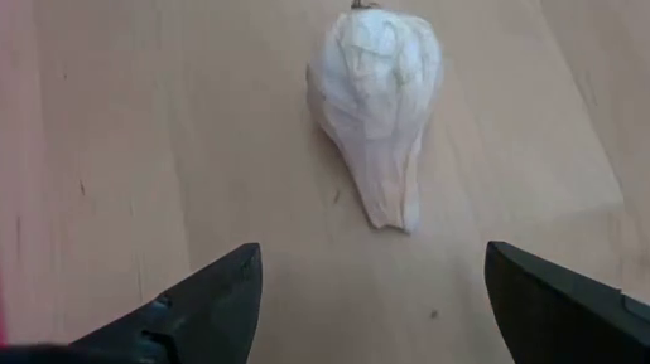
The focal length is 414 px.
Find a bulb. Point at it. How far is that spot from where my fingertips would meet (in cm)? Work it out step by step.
Where the fingertips would meet: pixel (368, 266), depth ≈ 10.9 cm
Bulb: pixel (376, 89), depth ≈ 10.8 cm
Ahead = object depth - fingertip depth = 10.8 - 10.9 = -0.1 cm
Right of the fingertips ≈ 0.2 cm
Down from the fingertips ≈ -4.6 cm
Total distance = sqrt(ahead^2 + right^2 + down^2) = sqrt((-0.1)^2 + 0.2^2 + (-4.6)^2) = 4.6 cm
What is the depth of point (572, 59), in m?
0.142
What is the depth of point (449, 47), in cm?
14.6
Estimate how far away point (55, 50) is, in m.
0.158
